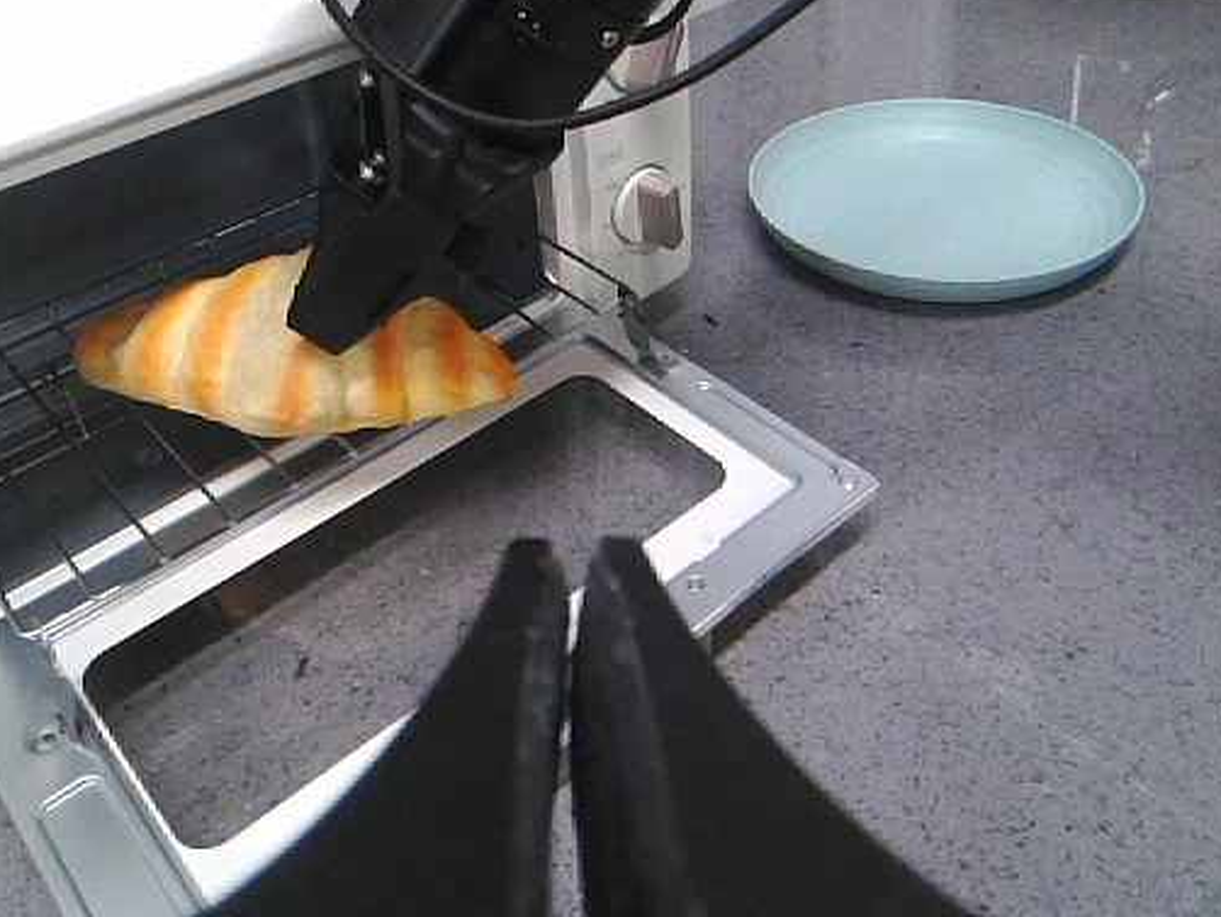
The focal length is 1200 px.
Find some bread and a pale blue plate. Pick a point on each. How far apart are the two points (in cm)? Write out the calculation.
Bread: pixel (207, 346), depth ≈ 40.9 cm
Pale blue plate: pixel (920, 198), depth ≈ 65.6 cm
Gap across the image ≈ 32.1 cm
Depth gap = 65.6 - 40.9 = 24.7 cm
Distance = √(gap across the image² + depth gap²) = √(32.1² + 24.7²) = 40.5 cm
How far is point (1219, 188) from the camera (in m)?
0.650
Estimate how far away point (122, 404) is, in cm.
48.7
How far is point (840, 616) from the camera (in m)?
0.428
